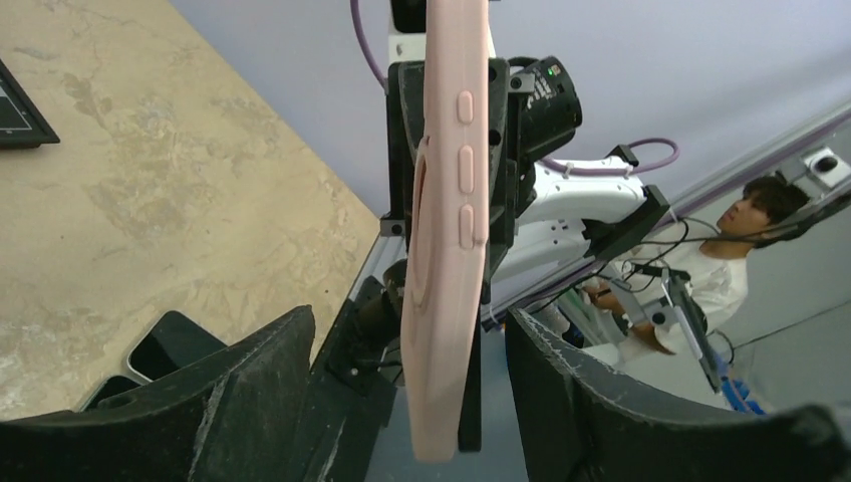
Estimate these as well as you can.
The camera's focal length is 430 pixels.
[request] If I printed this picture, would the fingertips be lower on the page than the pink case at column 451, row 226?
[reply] Yes.
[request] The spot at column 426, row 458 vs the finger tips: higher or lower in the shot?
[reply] In the shot, the spot at column 426, row 458 appears lower than the finger tips.
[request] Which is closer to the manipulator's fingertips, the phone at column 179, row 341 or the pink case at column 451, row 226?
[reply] Pretty sure it's the pink case.
